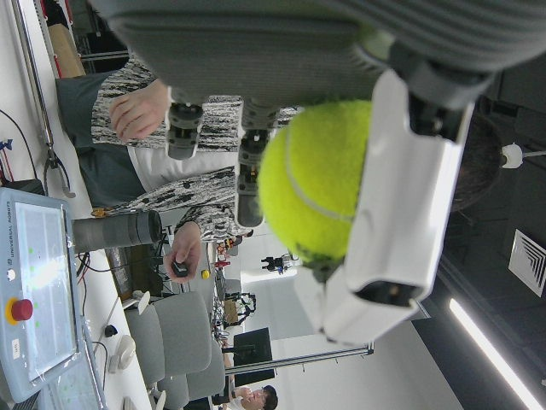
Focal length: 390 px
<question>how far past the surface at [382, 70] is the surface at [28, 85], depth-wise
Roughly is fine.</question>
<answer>88cm</answer>
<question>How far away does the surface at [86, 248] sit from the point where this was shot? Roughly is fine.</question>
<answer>90cm</answer>
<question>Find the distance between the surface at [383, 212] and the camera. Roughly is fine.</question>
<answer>7cm</answer>
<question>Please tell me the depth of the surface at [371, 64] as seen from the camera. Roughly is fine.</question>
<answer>9cm</answer>
